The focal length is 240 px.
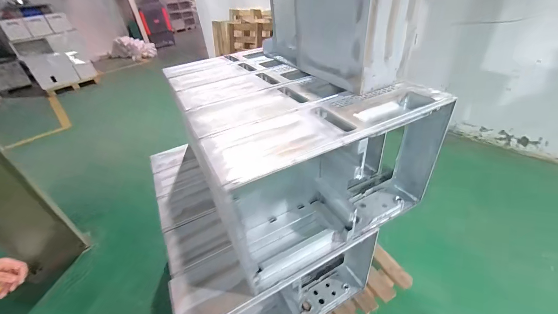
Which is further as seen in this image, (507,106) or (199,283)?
(507,106)

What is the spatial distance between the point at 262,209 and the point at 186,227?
350mm

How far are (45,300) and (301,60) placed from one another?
75.38 inches

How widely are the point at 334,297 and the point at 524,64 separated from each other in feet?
6.97

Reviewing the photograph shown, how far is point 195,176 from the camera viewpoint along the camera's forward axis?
1.26 metres

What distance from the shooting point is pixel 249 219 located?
0.86 m

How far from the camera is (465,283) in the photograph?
137.9 centimetres

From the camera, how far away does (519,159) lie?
1.65 metres

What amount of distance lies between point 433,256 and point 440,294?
206mm

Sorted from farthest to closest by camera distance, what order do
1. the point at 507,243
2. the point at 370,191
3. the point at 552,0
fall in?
the point at 552,0
the point at 507,243
the point at 370,191

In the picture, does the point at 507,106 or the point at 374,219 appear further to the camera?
the point at 507,106

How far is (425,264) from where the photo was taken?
1.47 meters

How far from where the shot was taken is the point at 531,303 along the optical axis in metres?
1.22

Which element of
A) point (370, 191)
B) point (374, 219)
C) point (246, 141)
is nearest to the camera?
point (246, 141)

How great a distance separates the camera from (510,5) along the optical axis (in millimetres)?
1660

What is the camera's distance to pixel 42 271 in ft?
4.55

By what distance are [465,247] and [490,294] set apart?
248 millimetres

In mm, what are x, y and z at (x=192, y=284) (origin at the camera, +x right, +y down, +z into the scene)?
(-285, 422, 810)

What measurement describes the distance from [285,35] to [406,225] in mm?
1377

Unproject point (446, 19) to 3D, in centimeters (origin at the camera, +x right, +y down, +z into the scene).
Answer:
(127.0, -105.0, 185.1)

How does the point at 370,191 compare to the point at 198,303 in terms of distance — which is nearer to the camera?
the point at 198,303

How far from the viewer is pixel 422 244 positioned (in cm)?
152.4

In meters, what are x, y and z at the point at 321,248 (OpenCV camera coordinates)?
(0.147, 0.318, 0.843)
